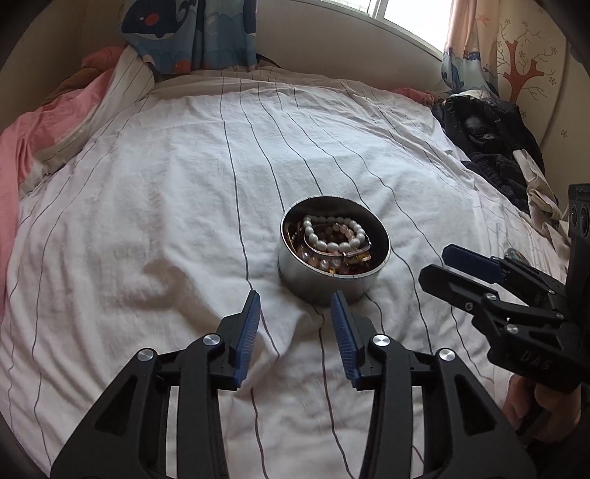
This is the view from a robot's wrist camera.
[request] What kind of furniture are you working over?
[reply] A bed
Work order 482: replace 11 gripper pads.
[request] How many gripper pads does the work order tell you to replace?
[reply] 11 gripper pads
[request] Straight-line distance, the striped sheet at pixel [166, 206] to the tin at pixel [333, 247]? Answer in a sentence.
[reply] I get 6.3 inches.
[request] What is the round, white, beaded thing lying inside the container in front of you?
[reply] It looks like a string of pearl-like beads, such as a bracelet or necklace.
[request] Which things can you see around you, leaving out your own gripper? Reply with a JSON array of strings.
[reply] ["round metallic container", "white beads", "white sheet with dark stripes", "pink cloth", "patterned curtains", "window", "black garment or bag", "tree wall decoration", "person's hand"]
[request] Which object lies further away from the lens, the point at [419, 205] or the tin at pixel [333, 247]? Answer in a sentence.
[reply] The point at [419, 205] is further away.
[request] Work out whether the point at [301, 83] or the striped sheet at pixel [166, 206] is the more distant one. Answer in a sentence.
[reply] That would be the point at [301, 83].
